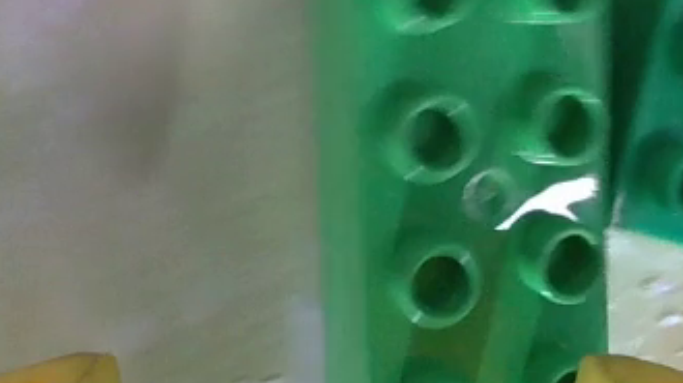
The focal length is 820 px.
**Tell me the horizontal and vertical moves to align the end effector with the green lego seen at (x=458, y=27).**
1.2 cm to the right; 3.4 cm up.

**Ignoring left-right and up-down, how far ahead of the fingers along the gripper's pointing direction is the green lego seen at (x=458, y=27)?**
1.4 cm.

